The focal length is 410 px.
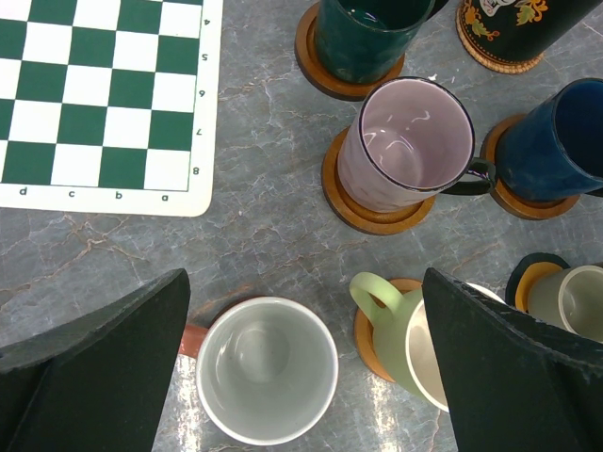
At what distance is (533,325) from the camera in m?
0.09

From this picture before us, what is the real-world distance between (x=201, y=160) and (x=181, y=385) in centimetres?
18.8

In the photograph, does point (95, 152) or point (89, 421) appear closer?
point (89, 421)

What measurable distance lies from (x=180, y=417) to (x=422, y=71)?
38.9 centimetres

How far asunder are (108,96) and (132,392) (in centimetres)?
32.8

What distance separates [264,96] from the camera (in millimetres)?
382

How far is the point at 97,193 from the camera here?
34.4 centimetres

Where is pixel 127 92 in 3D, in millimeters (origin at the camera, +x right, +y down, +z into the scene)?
(-154, -118, 364)

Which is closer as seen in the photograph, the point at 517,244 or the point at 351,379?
the point at 351,379

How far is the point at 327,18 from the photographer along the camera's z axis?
1.079 ft

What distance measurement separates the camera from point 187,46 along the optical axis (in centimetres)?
38.1

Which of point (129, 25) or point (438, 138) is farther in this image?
point (129, 25)

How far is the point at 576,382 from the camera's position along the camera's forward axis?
0.209 ft

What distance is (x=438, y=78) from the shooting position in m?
0.41

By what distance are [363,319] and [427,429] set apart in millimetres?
109

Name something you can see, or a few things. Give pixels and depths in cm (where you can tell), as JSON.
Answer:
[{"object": "glass cup", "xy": [409, 140]}, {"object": "dark blue cup", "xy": [582, 137], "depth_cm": 37.0}, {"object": "white-lined cup", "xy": [266, 367], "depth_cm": 32.5}]

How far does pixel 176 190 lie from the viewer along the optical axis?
353mm

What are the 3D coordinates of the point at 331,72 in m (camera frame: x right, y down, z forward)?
(0.028, -0.144, 0.382)
